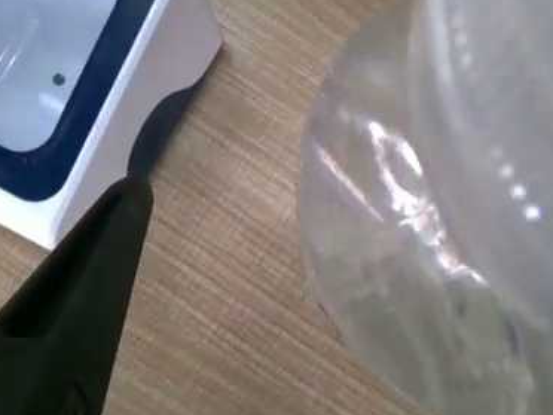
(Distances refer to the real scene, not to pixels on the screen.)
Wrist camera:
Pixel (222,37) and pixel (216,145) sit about 0.047 metres from each other.
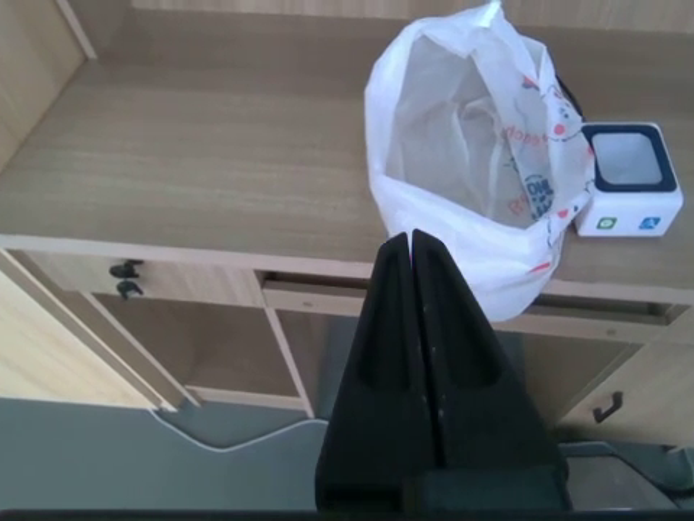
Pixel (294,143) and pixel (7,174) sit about 0.242 metres from each other.
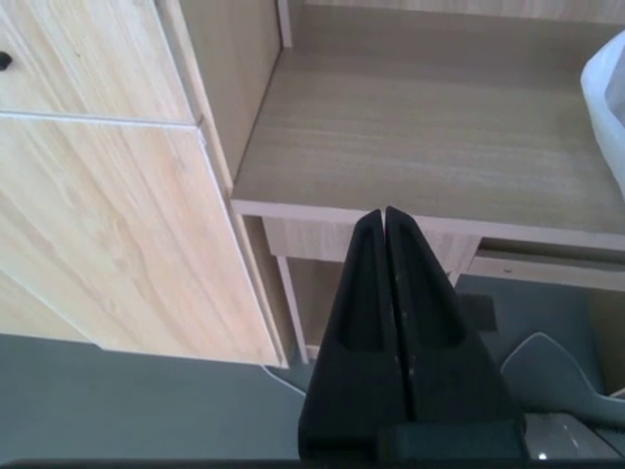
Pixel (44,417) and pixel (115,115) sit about 0.683 metres from each other.
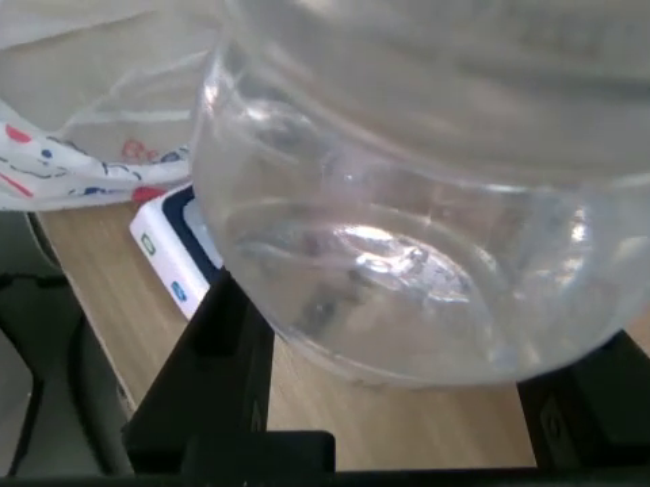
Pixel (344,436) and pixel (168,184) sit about 0.291 metres from each other.
